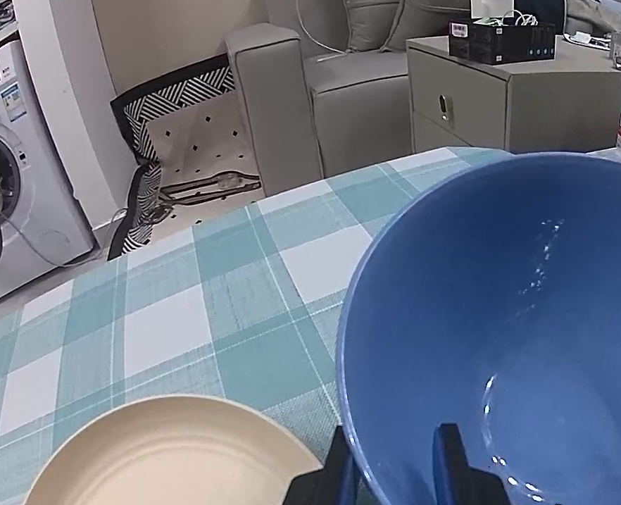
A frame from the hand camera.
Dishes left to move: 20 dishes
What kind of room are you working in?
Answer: You are in a home living area with a sofa and a washing machine nearby.
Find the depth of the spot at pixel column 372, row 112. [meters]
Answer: 1.221 meters
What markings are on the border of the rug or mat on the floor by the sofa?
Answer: Black and white geometric lines
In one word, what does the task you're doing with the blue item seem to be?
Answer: Grasping
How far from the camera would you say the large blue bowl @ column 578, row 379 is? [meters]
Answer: 0.159 meters
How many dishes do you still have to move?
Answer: 20 dishes
